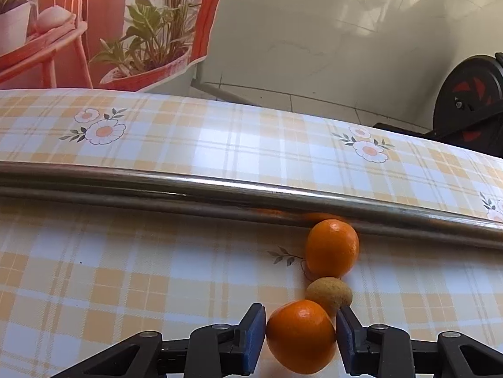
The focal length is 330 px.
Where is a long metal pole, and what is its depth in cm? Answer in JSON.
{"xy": [68, 183], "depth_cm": 18.5}
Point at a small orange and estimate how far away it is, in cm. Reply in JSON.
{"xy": [301, 337], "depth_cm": 14.5}
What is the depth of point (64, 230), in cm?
18.6
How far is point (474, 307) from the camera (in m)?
0.242
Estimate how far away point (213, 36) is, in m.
1.021
